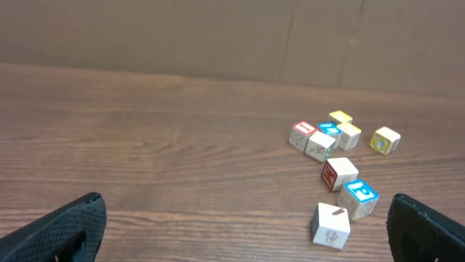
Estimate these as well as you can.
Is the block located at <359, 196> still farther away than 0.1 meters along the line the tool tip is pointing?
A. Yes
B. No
A
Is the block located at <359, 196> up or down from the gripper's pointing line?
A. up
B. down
B
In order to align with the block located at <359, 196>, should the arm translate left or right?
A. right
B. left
A
